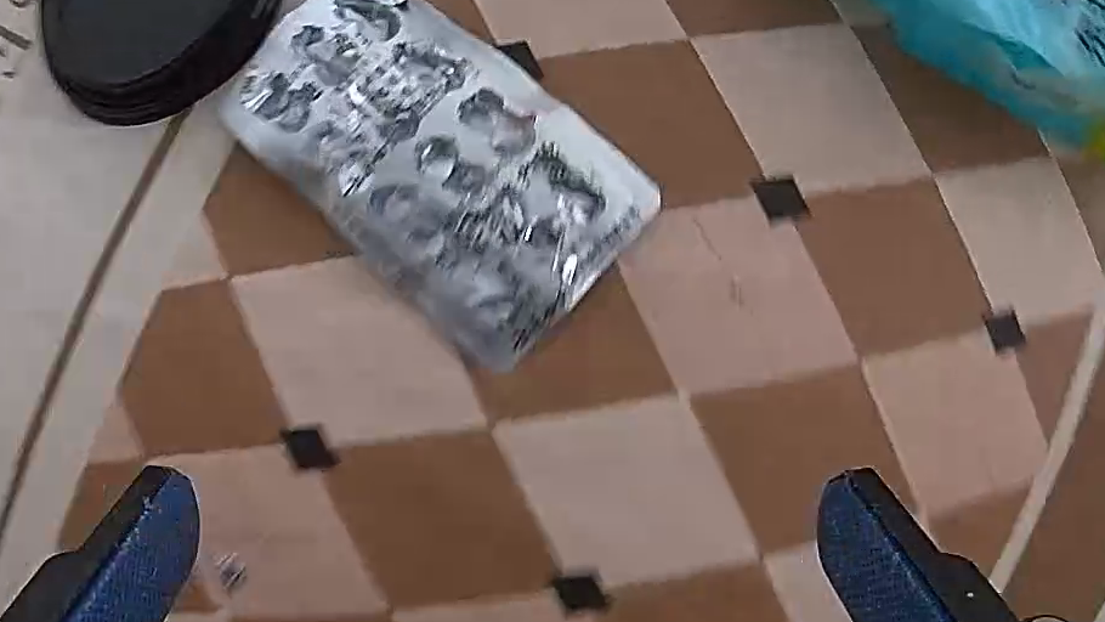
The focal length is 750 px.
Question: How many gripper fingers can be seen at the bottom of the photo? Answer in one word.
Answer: Two

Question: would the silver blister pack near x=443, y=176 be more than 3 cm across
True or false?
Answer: true

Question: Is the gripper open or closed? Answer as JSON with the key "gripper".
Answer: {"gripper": "open"}

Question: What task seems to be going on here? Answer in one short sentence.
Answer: The gripper seems to be getting ready to pick up litter, such as the used blister pack, from the tiled surface.

